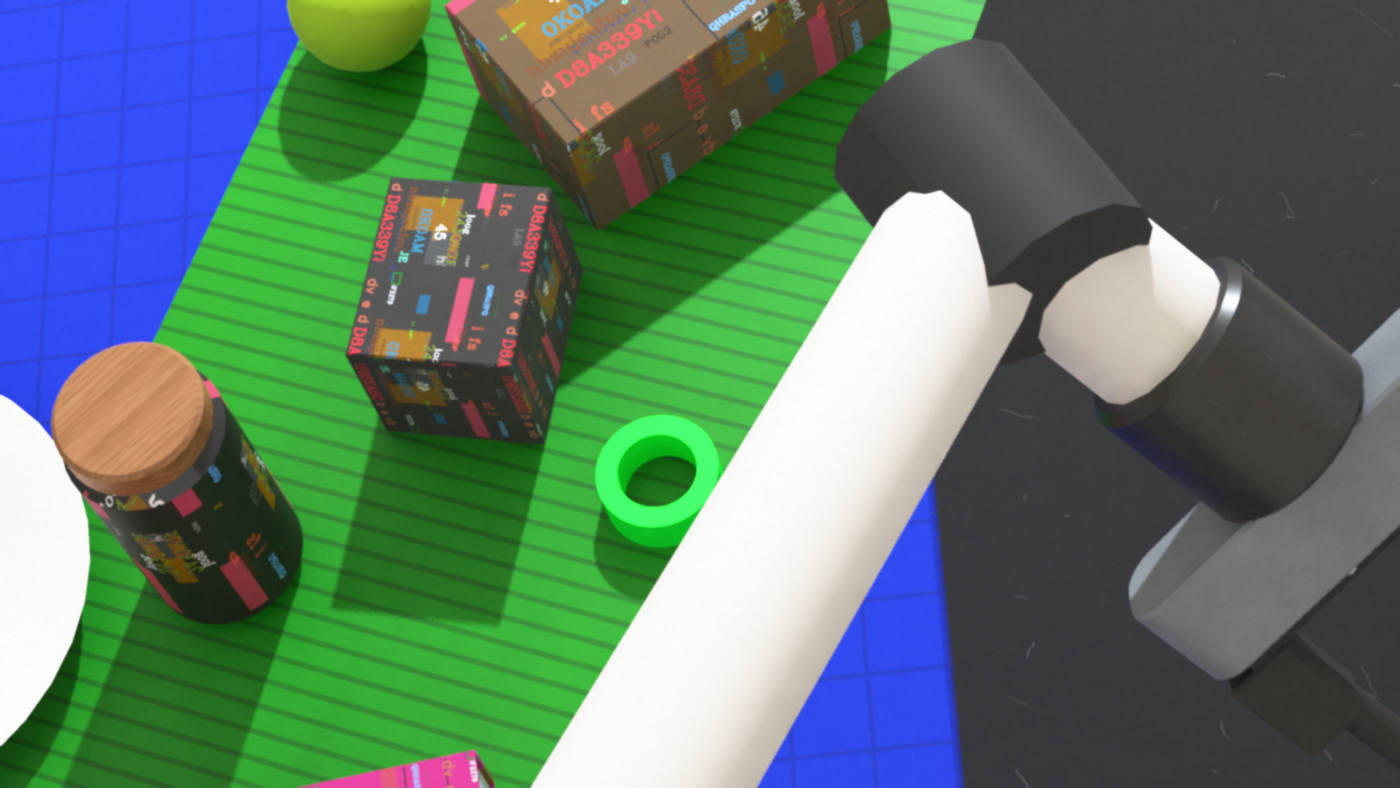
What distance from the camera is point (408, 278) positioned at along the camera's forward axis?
117.3cm

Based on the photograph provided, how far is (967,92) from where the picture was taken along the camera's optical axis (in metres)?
0.882

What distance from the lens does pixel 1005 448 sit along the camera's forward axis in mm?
2133

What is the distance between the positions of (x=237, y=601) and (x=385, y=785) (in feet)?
0.357

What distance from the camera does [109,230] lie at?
1.289 metres

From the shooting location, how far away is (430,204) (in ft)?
3.897

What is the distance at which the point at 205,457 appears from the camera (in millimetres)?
1095

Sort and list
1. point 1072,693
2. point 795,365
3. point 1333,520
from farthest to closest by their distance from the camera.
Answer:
point 1072,693
point 1333,520
point 795,365

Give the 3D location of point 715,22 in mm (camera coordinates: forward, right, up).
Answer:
(1207, 6, 150)

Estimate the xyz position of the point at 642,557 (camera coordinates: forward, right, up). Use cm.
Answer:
(117.4, -2.3, -6.4)

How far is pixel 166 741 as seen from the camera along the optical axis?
1170 millimetres

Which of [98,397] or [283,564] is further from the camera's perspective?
[283,564]

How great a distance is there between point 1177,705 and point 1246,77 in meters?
0.509

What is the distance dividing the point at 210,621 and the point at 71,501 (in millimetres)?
80

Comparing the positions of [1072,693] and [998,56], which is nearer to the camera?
[998,56]

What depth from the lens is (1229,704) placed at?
6.616 ft

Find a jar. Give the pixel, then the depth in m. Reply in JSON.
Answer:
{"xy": [177, 482], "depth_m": 1.091}

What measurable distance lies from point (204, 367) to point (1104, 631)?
3.144 feet
